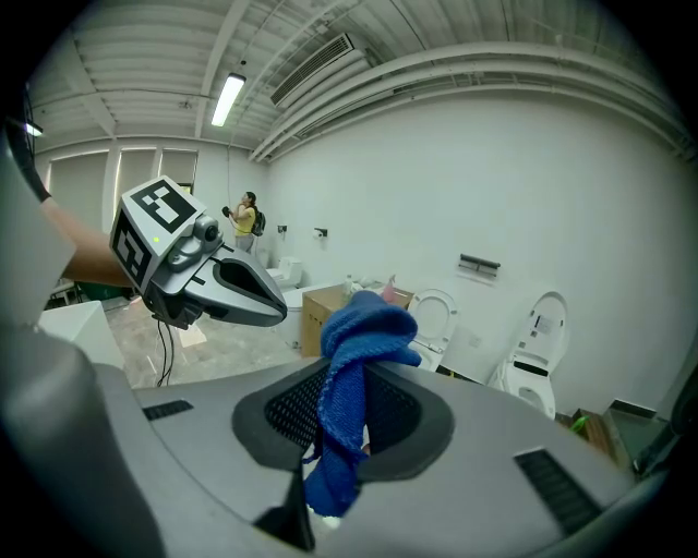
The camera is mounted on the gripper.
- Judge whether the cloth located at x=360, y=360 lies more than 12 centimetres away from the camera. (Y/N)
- N
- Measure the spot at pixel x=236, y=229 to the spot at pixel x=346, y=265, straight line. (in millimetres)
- roughly 2086 millimetres
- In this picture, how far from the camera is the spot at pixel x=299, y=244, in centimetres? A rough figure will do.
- That's 264 centimetres.
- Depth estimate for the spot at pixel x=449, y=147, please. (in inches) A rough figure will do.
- Close to 41 inches.
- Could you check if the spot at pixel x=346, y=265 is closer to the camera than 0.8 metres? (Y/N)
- N
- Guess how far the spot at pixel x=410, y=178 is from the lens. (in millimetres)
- Its depth is about 1338 millimetres.
